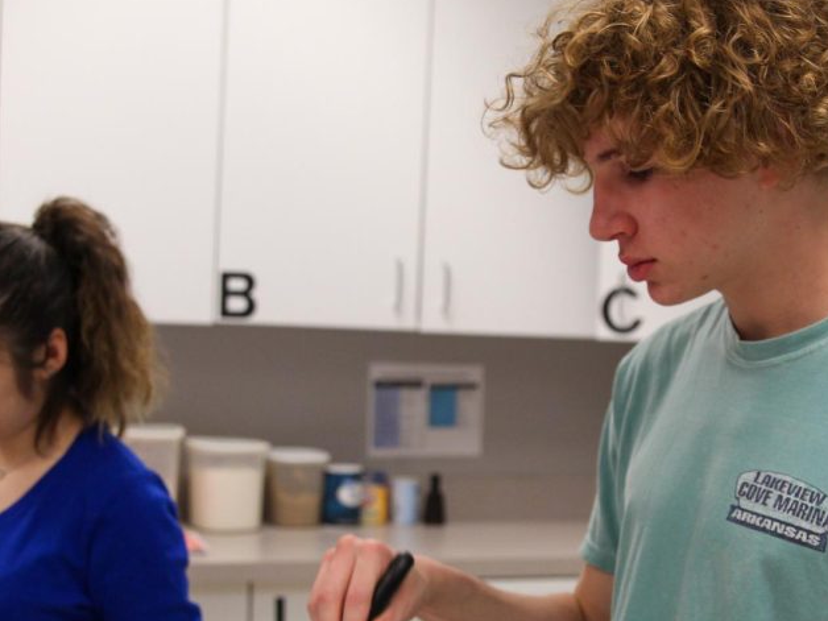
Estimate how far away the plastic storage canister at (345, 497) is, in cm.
375.2
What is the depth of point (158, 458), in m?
3.496
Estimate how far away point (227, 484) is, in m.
3.547
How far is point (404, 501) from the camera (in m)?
3.854
